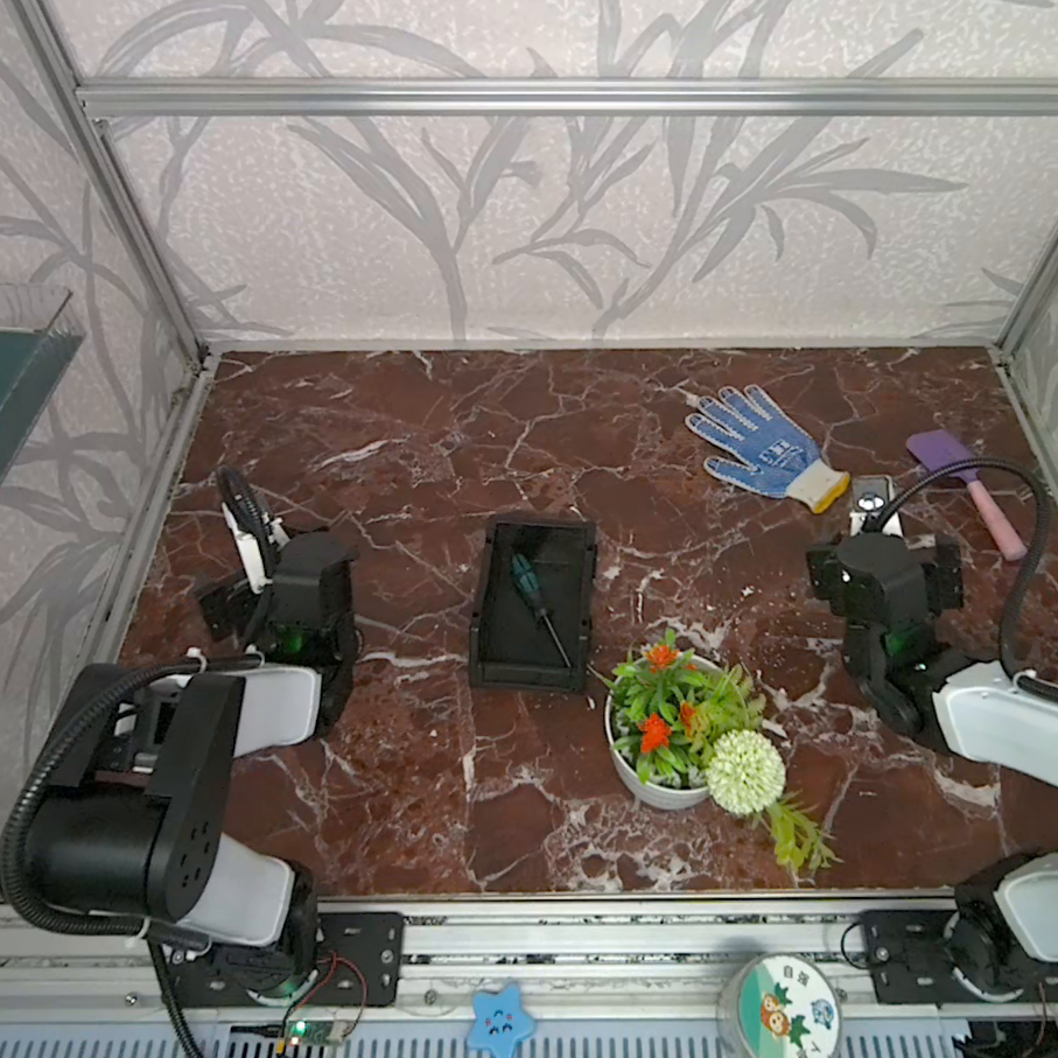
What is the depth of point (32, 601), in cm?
92.1
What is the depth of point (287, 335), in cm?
126.3
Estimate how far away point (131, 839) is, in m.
0.443
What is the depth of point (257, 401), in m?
1.170
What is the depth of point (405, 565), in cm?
101.3
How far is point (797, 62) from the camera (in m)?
0.962
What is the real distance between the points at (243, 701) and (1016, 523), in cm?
89.7
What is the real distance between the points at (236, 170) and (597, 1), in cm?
48.1
